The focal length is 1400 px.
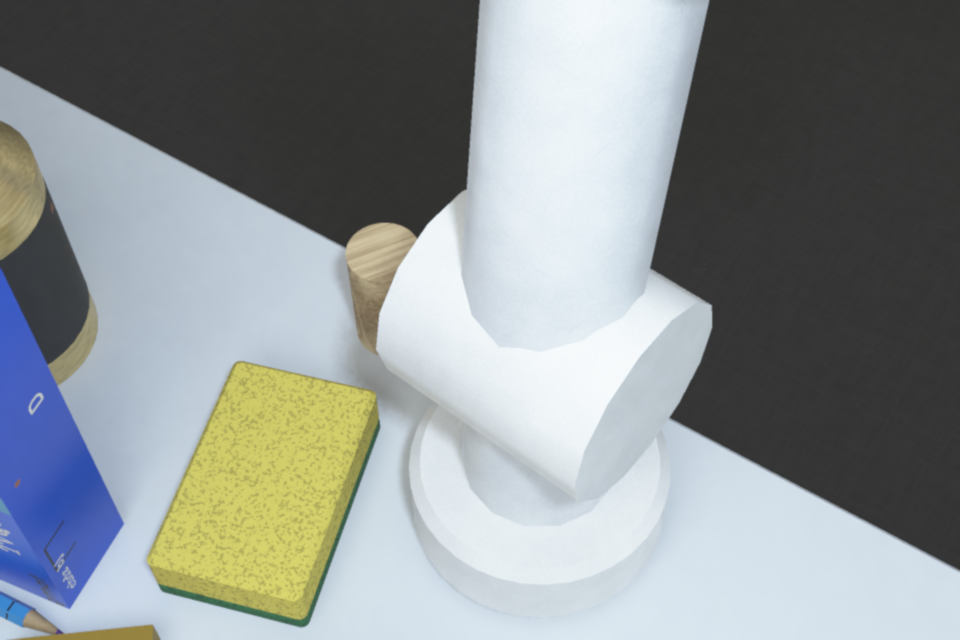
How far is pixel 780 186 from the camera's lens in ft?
5.358

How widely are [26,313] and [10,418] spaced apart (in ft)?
0.337

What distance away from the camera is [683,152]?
5.466 ft

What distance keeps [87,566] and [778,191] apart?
1254mm

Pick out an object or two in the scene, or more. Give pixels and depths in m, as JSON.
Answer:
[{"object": "sponge", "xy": [267, 494], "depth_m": 0.494}]

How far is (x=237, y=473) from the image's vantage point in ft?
1.639

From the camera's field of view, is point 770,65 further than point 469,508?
Yes

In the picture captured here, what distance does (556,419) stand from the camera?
39.2 centimetres

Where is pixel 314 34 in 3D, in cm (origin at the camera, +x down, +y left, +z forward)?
(-36.6, 21.2, 179.3)

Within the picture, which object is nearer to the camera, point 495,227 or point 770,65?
point 495,227

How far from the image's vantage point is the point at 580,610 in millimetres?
489

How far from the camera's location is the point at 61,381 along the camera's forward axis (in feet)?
1.812

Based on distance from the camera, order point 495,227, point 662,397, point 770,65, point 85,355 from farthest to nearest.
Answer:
point 770,65 → point 85,355 → point 662,397 → point 495,227

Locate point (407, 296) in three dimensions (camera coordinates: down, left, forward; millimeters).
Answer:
(-7, 21, 412)

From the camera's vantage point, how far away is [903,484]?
1.404 m

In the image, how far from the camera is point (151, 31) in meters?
1.800

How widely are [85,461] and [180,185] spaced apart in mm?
176

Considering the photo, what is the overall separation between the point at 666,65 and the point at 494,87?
4.2cm
